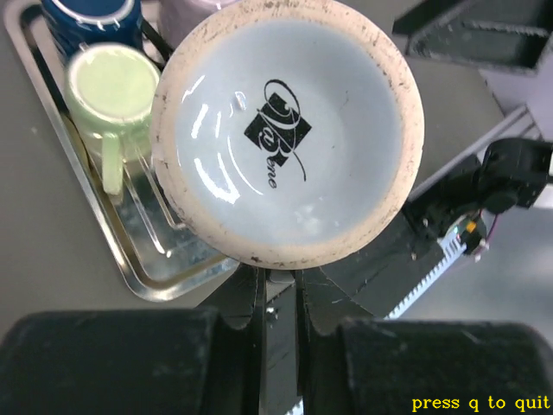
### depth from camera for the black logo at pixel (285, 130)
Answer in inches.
3.2

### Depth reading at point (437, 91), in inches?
23.0

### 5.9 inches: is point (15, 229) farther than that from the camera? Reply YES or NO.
YES

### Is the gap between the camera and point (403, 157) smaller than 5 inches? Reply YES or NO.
YES

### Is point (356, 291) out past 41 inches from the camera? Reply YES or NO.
NO

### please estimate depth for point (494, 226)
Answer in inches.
22.5

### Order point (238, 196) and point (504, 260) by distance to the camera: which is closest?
point (238, 196)

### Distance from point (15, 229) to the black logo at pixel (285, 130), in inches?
13.7

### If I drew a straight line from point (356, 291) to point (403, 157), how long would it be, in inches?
15.3

